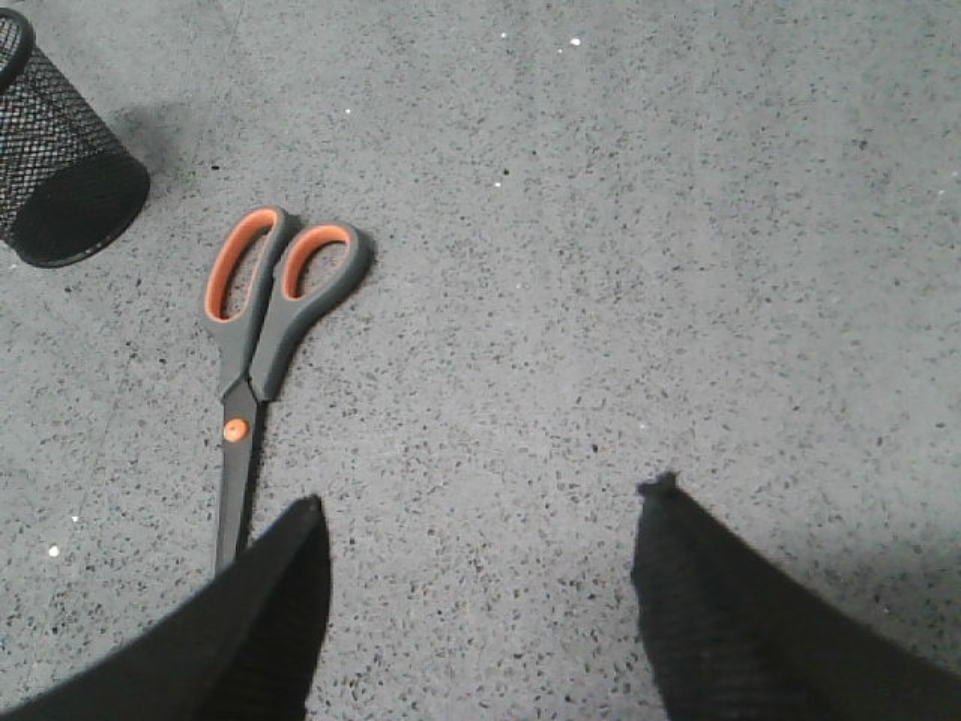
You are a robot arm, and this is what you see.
Gripper needs to go left or right to reach the scissors? Return JSON. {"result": "left"}
how much further forward from the gripper tips to the scissors
(in millimeters) A rough figure will do. Return JSON. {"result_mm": 211}
